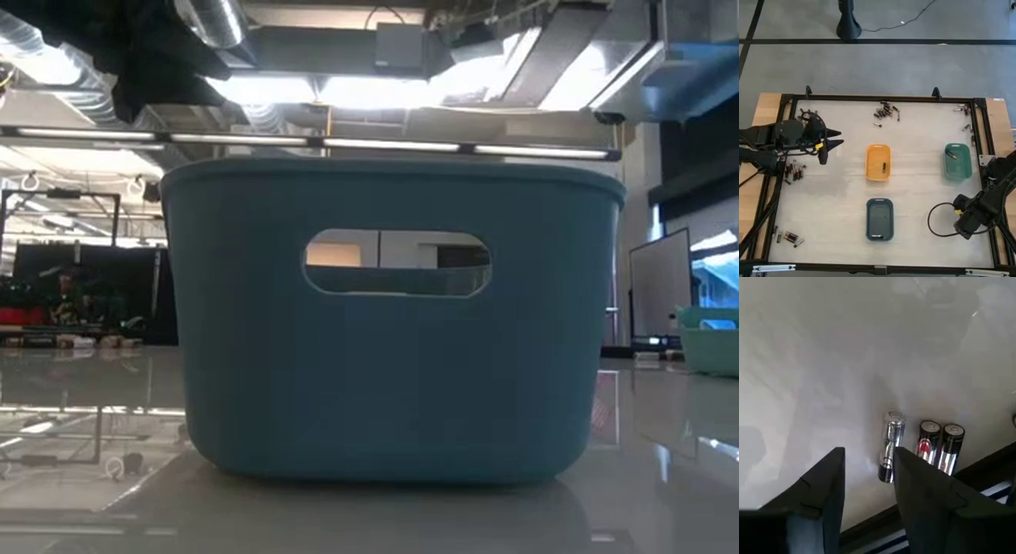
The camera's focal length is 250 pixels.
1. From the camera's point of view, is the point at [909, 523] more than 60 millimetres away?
Yes.
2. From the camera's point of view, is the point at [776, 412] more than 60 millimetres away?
Yes.
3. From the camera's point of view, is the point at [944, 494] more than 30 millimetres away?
Yes.
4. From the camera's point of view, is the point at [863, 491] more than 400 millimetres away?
No.
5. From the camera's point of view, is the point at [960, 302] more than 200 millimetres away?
No.
